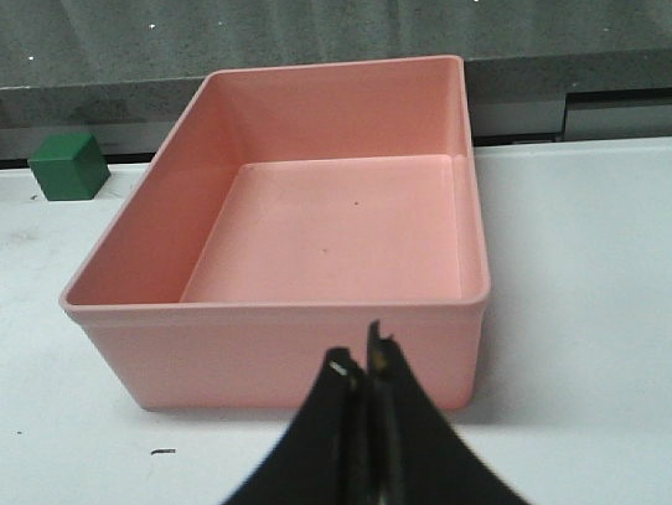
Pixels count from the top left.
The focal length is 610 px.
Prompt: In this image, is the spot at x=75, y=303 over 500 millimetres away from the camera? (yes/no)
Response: No.

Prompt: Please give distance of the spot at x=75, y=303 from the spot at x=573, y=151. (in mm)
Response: 460 millimetres.

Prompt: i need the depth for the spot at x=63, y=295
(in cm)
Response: 35.4 centimetres.

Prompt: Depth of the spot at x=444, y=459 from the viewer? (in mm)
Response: 77 millimetres.

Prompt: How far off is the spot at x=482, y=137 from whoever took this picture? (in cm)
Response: 61.9 centimetres.

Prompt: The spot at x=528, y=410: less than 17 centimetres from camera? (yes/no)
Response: No.

